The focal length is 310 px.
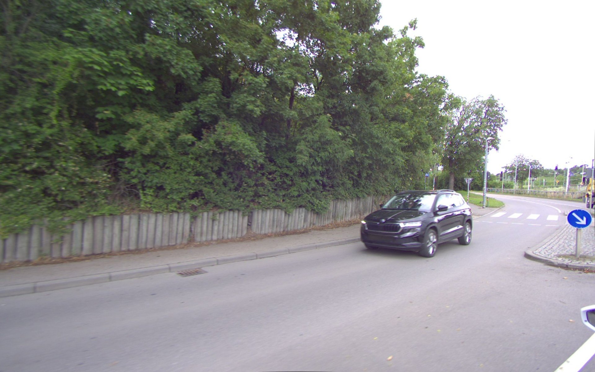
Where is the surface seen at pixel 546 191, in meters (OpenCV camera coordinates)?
(45.44, 0.54, 56.15)

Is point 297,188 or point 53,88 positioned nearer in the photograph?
point 53,88

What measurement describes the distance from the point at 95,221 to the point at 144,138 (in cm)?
198

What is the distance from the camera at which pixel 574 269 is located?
20.8ft

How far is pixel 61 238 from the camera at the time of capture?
6194 mm

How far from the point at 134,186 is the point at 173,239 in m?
1.54

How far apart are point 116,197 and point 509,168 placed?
7853cm

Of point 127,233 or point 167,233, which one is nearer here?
point 127,233

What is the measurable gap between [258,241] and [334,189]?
16.1 ft

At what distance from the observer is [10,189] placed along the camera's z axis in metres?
5.83

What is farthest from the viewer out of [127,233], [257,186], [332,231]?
[332,231]

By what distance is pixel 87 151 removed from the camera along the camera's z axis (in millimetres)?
7045

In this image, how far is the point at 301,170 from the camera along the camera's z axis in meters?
10.8

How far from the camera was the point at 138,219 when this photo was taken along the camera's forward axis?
7088mm

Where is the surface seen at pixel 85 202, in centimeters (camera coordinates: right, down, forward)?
(-464, 30, 661)

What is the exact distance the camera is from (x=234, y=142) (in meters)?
7.30

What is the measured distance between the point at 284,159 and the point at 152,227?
4393 mm

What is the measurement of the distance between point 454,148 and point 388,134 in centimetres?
3516

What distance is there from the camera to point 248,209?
939cm

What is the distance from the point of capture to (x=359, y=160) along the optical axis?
41.5 ft

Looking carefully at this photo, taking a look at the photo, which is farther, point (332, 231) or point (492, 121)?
point (492, 121)

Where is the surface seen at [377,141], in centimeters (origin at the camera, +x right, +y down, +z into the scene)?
(316, -182, 1232)

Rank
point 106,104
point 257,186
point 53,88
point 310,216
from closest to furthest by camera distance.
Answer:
point 53,88, point 106,104, point 257,186, point 310,216
